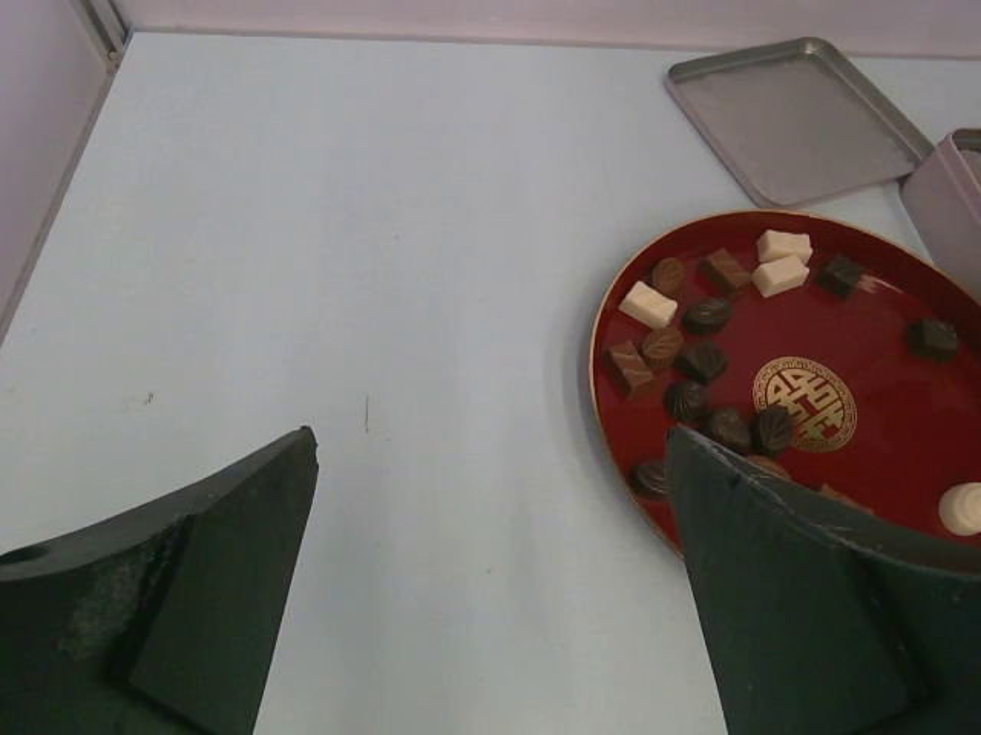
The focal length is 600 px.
If a loop walks image rows from top to bottom, which of the white cube located at (774, 245) or the dark chocolate located at (699, 360) does it hit last?
A) the white cube B) the dark chocolate
Answer: B
Which way, right or left, should the robot turn its wrist to bring the dark chocolate located at (699, 360) to the middle of the picture?
A) right B) left
Answer: A
